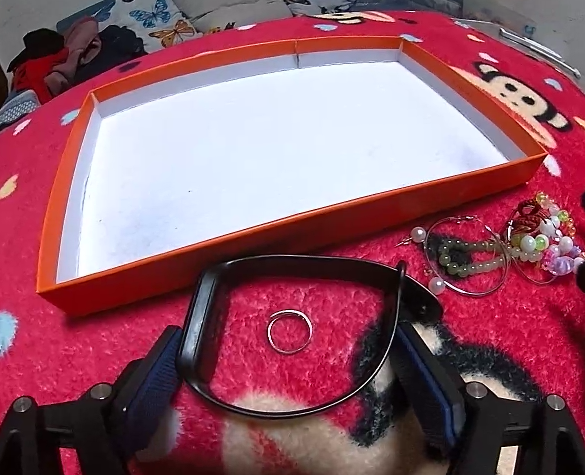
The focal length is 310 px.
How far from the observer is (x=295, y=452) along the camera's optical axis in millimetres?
93

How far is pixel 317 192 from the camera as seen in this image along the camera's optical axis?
0.163 m

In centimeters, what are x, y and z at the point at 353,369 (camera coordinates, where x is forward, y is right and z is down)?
(11.1, 2.4, 5.2)

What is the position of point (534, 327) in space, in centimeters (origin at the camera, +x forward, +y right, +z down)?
(11.3, 12.1, 4.4)

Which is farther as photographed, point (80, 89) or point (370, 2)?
point (370, 2)

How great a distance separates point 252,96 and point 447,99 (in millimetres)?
168

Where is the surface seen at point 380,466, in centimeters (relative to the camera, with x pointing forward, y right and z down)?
(8.8, 3.3, 8.5)

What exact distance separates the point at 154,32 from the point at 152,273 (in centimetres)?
157.2

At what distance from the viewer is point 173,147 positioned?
0.620 feet

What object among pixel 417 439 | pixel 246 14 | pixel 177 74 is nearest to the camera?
pixel 417 439

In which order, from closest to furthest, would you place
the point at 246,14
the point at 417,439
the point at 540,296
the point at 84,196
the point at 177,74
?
1. the point at 417,439
2. the point at 540,296
3. the point at 84,196
4. the point at 177,74
5. the point at 246,14

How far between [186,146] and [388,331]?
0.163 m

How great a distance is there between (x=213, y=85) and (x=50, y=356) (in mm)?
236

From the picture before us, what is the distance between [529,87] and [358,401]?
408 millimetres

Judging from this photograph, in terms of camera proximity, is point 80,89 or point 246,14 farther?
point 246,14

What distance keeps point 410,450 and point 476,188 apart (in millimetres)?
133

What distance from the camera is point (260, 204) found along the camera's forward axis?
159 millimetres

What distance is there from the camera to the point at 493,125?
0.191 metres

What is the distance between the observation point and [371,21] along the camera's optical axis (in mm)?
368

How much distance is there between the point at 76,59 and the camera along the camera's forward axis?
90.7cm

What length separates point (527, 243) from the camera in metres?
0.134

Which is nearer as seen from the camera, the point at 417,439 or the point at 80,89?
the point at 417,439

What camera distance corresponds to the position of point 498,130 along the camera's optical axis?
18.7 centimetres
